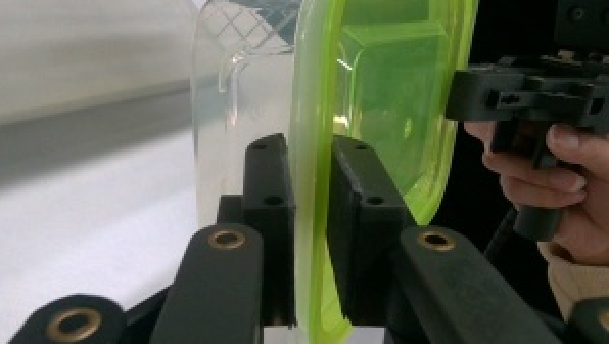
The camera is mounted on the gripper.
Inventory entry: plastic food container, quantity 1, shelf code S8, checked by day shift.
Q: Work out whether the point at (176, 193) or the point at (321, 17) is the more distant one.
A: point at (176, 193)
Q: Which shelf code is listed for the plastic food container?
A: Shelf code S8
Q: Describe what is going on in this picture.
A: Two black gripper jaws are closed around the rim area of a see-through container with a bright green part. On the right, a person's hand holds a black device, part of which reaches the green plastic. A pale, smooth surface fills the left side, and the area behind the hand is very dark.
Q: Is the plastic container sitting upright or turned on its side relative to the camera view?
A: It appears turned on its side, with its rim running up and down in the view.
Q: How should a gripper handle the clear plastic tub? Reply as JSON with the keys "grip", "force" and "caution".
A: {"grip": "pinch it at the rim", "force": "gentle to moderate", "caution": "thin plastic walls may flex or slip if squeezed too hard"}
